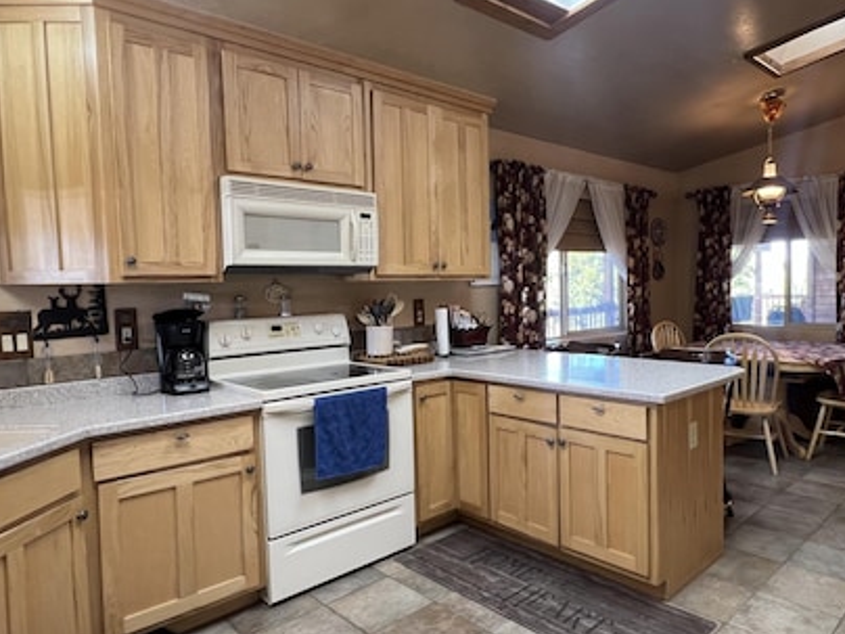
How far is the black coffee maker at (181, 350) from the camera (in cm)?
229.1
